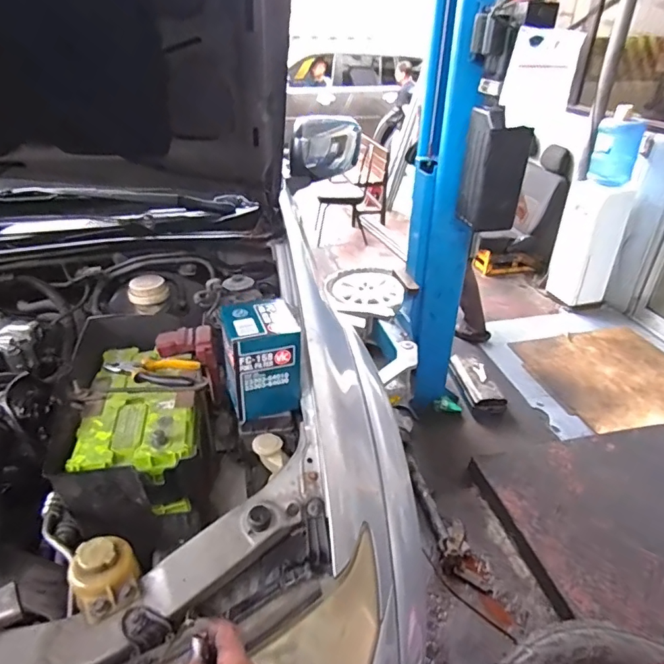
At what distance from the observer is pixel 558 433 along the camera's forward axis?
2360 mm

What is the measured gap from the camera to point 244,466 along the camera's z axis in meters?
0.89

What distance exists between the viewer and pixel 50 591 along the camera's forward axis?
2.148ft

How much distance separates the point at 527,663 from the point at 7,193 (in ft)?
5.73

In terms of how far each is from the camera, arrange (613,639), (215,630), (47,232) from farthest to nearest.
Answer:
(613,639), (47,232), (215,630)

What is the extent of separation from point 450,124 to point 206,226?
43.71 inches

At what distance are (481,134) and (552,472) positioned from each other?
1447 mm

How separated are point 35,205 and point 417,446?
6.502 ft

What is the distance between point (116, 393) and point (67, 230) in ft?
1.59

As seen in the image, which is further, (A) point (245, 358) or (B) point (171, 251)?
(B) point (171, 251)

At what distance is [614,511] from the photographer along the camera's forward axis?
188.7 cm

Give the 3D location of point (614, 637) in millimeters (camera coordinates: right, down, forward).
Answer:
(765, 826, 1295)

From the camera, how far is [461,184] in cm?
185.1

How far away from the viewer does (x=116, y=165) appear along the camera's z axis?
110.4 cm

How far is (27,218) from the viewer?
3.532 feet

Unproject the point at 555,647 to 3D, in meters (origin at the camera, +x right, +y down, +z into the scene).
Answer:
(0.612, 0.862, 1.309)

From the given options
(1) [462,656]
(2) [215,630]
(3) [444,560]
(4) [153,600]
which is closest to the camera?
(2) [215,630]

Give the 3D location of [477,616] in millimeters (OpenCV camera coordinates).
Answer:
(511, 1000, 1685)

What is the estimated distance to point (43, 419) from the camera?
817mm

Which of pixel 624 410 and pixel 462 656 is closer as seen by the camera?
pixel 462 656

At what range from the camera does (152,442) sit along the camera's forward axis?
70.1cm

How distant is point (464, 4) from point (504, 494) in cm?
180.9

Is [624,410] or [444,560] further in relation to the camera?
[624,410]
